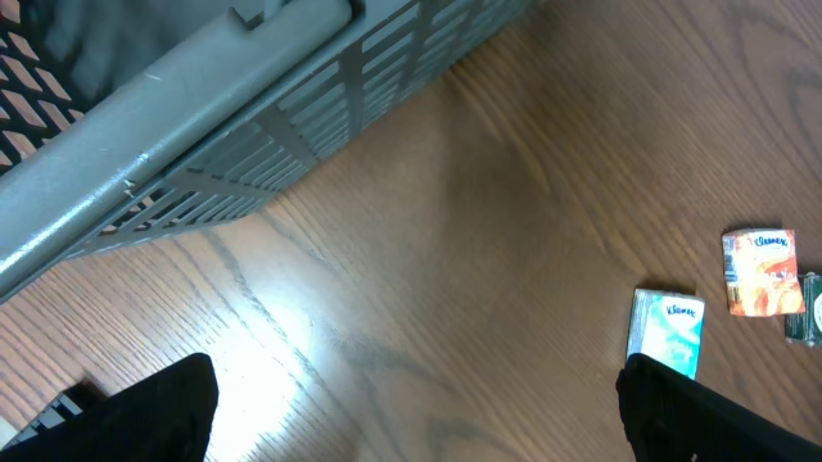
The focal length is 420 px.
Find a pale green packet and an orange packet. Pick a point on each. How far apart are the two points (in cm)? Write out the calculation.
Pale green packet: at (665, 313), depth ≈ 34.4 cm
Orange packet: at (760, 249), depth ≈ 35.5 cm
Difference across the image ≈ 10.4 cm
Depth difference = 35.5 - 34.4 = 1.1 cm
Straight-line distance = √(difference across the image² + depth difference²) = √(10.4² + 1.1²) = 10.5 cm
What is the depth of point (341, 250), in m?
0.352
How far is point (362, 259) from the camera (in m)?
0.353
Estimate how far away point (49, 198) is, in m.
0.106
